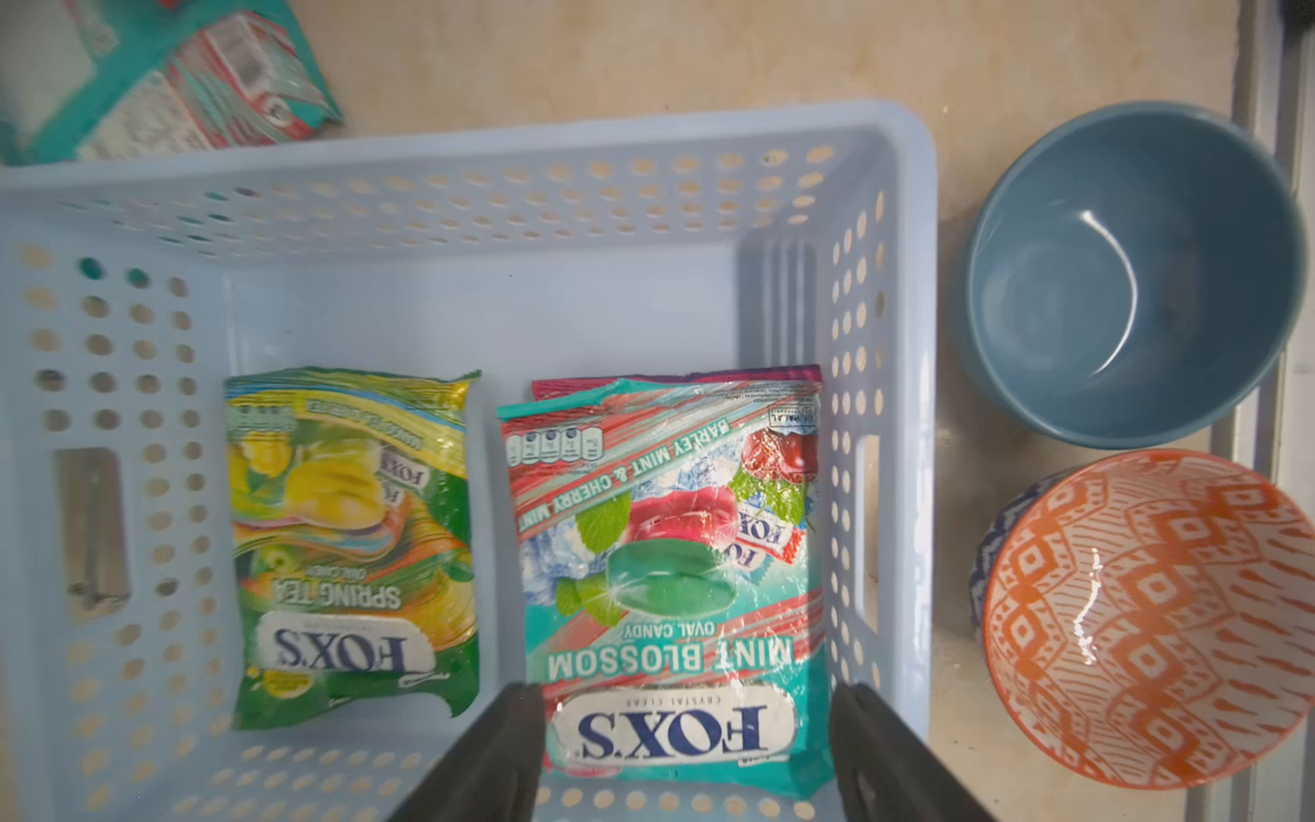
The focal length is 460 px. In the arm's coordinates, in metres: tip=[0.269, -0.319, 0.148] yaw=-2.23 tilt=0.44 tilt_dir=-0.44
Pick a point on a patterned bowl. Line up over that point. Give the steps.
Patterned bowl: pixel (1144, 575)
Spot straight below the gripper: (694, 561)
Gap right in the image ≈ 0.194 m
Gap up in the image ≈ -0.012 m
Image right, in the arm's axes = (cos(yaw), sin(yaw)) = (cos(-2.23), sin(-2.23)) = (-0.612, -0.790)
Image up, in the arm's axes = (-sin(yaw), cos(yaw)) = (0.790, -0.612)
Move = gap right × image right + gap up × image up = 0.194 × (-0.612, -0.790) + (-0.012) × (0.790, -0.612) = (-0.128, -0.146) m
Target = tip + move = (0.269, -0.319) + (-0.128, -0.146) = (0.141, -0.465) m
Length of the move = √((-0.128)² + (-0.146)²) = 0.194 m
Lined up already (within 0.02 m)? 0.194 ≥ 0.02, so no
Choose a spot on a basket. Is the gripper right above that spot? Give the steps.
Basket: pixel (700, 241)
Spot straight below the gripper: (694, 561)
Gap right in the image ≈ 0.001 m
Gap up in the image ≈ 0.127 m
Image right, in the arm's axes = (cos(yaw), sin(yaw)) = (cos(-2.23), sin(-2.23)) = (-0.612, -0.790)
Image up, in the arm's axes = (-sin(yaw), cos(yaw)) = (0.790, -0.612)
Move = gap right × image right + gap up × image up = 0.001 × (-0.612, -0.790) + 0.127 × (0.790, -0.612) = (0.100, -0.079) m
Target = tip + move = (0.269, -0.319) + (0.100, -0.079) = (0.369, -0.398) m
Length of the move = √(0.100² + (-0.079)²) = 0.127 m
Lined up (within 0.02 m)? 0.127 ≥ 0.02, so no
